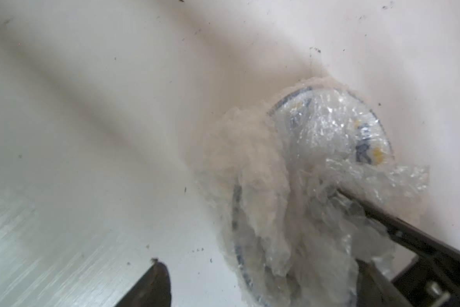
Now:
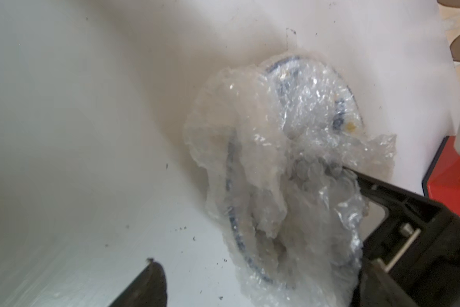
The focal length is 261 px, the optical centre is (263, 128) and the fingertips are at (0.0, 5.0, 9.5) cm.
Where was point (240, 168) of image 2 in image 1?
[243, 211]
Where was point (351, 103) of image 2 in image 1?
[377, 128]
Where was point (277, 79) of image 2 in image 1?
[287, 112]
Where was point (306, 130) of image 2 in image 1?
[324, 161]
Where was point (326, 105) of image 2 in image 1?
[345, 134]
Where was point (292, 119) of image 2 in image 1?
[308, 150]
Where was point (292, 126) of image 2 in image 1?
[308, 157]
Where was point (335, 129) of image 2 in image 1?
[359, 158]
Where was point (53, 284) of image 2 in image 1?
[81, 296]
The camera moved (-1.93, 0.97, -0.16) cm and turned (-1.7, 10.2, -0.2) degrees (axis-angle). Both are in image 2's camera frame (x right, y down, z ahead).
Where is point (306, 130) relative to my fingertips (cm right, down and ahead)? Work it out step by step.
Same point in image 1: (324, 161)
Lens distortion: small
With the camera's turn undone = (324, 161) rotated by (1.7, -10.2, 0.2) degrees = (276, 153)
Shift in x = 276 − 306 = -30 px
Pixels from centre = 276 − 263 = 13 px
Depth = (focal length × move right − pixels from centre × move ahead) / shift = (261 × (-1.93) − 13 × (-0.16)) / (-30) = (-503.73 − (-2.08)) / (-30) = -501.65 / (-30) = 16.7 cm
Right of the camera = (x − centre x) × depth / focal length = (306 − 263) × 16.7 / 261 = 2.8 cm
Down from the camera = (y − centre y) × depth / focal length = (130 − 128) × 16.7 / 261 = 0.1 cm
Offset = (right, down, depth) − fingertips = (2.8, 0.1, 16.7) − (0.0, 5.0, 9.5) = (2.8, -4.9, 7.2) cm
Is that point where the fingertips would close? no
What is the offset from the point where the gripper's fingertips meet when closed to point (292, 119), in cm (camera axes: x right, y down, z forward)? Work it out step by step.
Same point in image 1: (308, 150)
Lens distortion: small
With the camera's turn undone = (308, 150) rotated by (1.7, -10.2, 0.2) degrees = (261, 142)
Shift in x = 261 − 292 = -31 px
Pixels from centre = 261 − 263 = -2 px
Depth = (focal length × move right − pixels from centre × move ahead) / shift = (261 × (-1.93) − (-2) × (-0.16)) / (-31) = (-503.73 − 0.32) / (-31) = -504.05 / (-31) = 16.3 cm
Right of the camera = (x − centre x) × depth / focal length = (292 − 263) × 16.3 / 261 = 1.8 cm
Down from the camera = (y − centre y) × depth / focal length = (119 − 128) × 16.3 / 261 = -0.6 cm
Offset = (right, down, depth) − fingertips = (1.8, -0.6, 16.3) − (0.0, 5.0, 9.5) = (1.8, -5.6, 6.8) cm
Is that point where the fingertips would close? no
